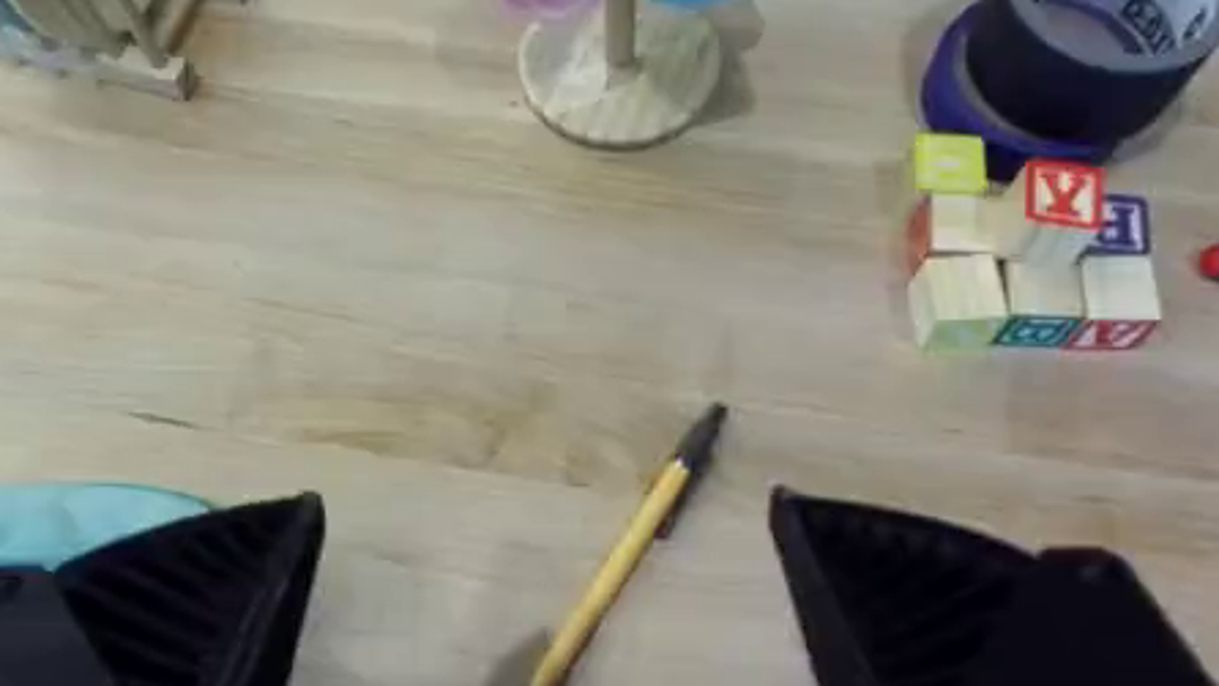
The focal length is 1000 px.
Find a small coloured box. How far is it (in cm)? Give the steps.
Pixel: (955, 285)
Edges: (954, 259), (961, 349)
Size in pixels = √((961 − 954)² + (349 − 259)²) = 90 px
Actual size ≈ 3.9 cm
Depth = focal length × actual size / size in pixels = 1000 × 3.9 / 90 = 43.3 cm
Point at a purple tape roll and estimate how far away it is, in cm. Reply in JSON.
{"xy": [955, 113], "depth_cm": 46.1}
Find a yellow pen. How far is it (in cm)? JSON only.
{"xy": [660, 512], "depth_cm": 41.1}
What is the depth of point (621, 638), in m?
0.403
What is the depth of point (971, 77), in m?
0.458
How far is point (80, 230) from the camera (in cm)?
49.0
